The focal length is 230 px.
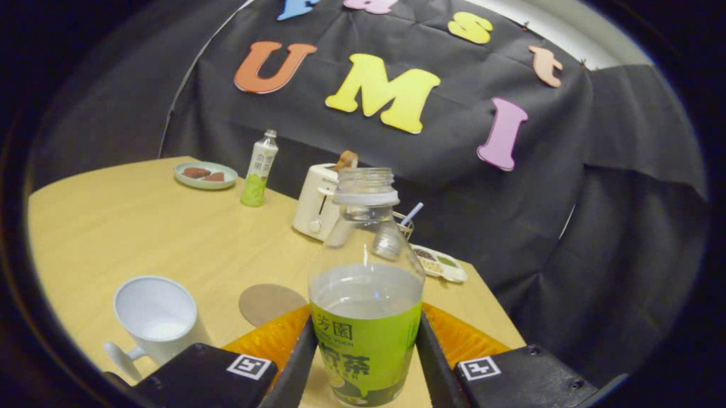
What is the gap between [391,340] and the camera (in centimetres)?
9.0

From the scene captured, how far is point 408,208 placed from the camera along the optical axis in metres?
0.746

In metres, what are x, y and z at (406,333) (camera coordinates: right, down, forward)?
(0.021, 0.073, 0.095)

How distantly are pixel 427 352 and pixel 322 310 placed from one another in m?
0.057

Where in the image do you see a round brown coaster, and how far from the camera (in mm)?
(270,304), 267 mm

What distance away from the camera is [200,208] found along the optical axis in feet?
1.430

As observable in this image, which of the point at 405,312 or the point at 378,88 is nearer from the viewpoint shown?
the point at 405,312

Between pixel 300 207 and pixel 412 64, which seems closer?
pixel 300 207

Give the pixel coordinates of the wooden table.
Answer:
(143,238)

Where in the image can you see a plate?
(206, 175)

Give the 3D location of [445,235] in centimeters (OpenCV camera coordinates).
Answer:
(28.3, 12.4, 75.2)

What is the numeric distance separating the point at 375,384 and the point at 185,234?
0.415 meters

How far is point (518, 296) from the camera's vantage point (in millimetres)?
735

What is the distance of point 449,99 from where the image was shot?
26.50 inches

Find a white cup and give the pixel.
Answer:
(158, 319)

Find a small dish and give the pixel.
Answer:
[440, 263]

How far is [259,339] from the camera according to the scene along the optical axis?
0.083 metres

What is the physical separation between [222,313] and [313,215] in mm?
291

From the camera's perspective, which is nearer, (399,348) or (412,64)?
(399,348)

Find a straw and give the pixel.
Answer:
[417,208]

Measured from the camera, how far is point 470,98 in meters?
0.664

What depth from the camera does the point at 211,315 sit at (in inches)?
7.74

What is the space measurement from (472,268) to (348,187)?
2.306ft
